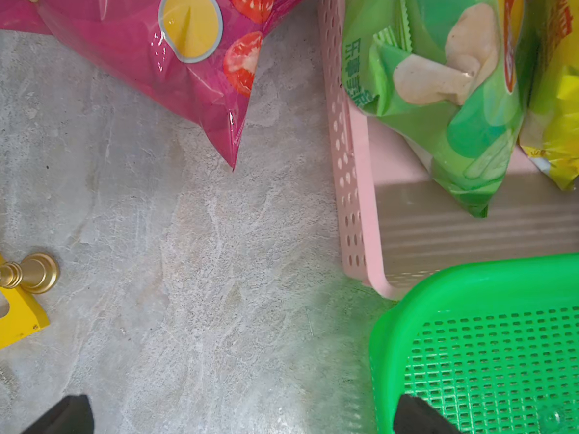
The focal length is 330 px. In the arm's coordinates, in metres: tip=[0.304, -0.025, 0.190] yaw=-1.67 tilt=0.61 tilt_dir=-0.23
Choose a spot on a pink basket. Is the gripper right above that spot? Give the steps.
Pink basket: at (409, 232)
Spot straight below the gripper: (227, 312)
Offset right in the picture ≈ 0.158 m
Offset up in the picture ≈ 0.061 m
Picture right, in the arm's axes = (cos(yaw), sin(yaw)) = (cos(-1.67), sin(-1.67)) = (-0.099, -0.995)
Picture up, in the arm's axes = (-sin(yaw), cos(yaw)) = (0.995, -0.099)
Move = offset right × picture right + offset up × picture up = 0.158 × (-0.099, -0.995) + 0.061 × (0.995, -0.099) = (0.045, -0.163) m
Goal = tip + move = (0.304, -0.025) + (0.045, -0.163) = (0.349, -0.188) m
Distance to move = √(0.045² + (-0.163)²) = 0.169 m
Lined up (within 0.02 m)? 0.169 ≥ 0.02, so no
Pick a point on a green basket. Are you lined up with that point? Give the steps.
Green basket: at (566, 355)
Spot straight below the gripper: (227, 312)
Offset right in the picture ≈ 0.289 m
Offset up in the picture ≈ -0.037 m
Picture right, in the arm's axes = (cos(yaw), sin(yaw)) = (cos(-1.67), sin(-1.67)) = (-0.099, -0.995)
Picture up, in the arm's axes = (-sin(yaw), cos(yaw)) = (0.995, -0.099)
Move = offset right × picture right + offset up × picture up = 0.289 × (-0.099, -0.995) + (-0.037) × (0.995, -0.099) = (-0.065, -0.284) m
Goal = tip + move = (0.304, -0.025) + (-0.065, -0.284) = (0.239, -0.309) m
Distance to move = √((-0.065)² + (-0.284)²) = 0.291 m
Lined up (within 0.02 m)? 0.291 ≥ 0.02, so no
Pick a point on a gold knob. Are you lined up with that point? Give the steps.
Gold knob: at (33, 273)
Spot straight below the gripper: (227, 312)
Offset right in the picture ≈ -0.147 m
Offset up in the picture ≈ 0.031 m
Picture right, in the arm's axes = (cos(yaw), sin(yaw)) = (cos(-1.67), sin(-1.67)) = (-0.099, -0.995)
Picture up, in the arm's axes = (-sin(yaw), cos(yaw)) = (0.995, -0.099)
Move = offset right × picture right + offset up × picture up = -0.147 × (-0.099, -0.995) + 0.031 × (0.995, -0.099) = (0.045, 0.143) m
Goal = tip + move = (0.304, -0.025) + (0.045, 0.143) = (0.349, 0.118) m
Distance to move = √(0.045² + 0.143²) = 0.150 m
Lined up (within 0.02 m)? 0.150 ≥ 0.02, so no
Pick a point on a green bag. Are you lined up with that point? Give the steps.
Green bag: at (435, 3)
Spot straight below the gripper: (227, 312)
Offset right in the picture ≈ 0.094 m
Offset up in the picture ≈ 0.151 m
Picture right, in the arm's axes = (cos(yaw), sin(yaw)) = (cos(-1.67), sin(-1.67)) = (-0.099, -0.995)
Picture up, in the arm's axes = (-sin(yaw), cos(yaw)) = (0.995, -0.099)
Move = offset right × picture right + offset up × picture up = 0.094 × (-0.099, -0.995) + 0.151 × (0.995, -0.099) = (0.141, -0.108) m
Goal = tip + move = (0.304, -0.025) + (0.141, -0.108) = (0.445, -0.133) m
Distance to move = √(0.141² + (-0.108)²) = 0.178 m
Lined up (within 0.02 m)? 0.178 ≥ 0.02, so no
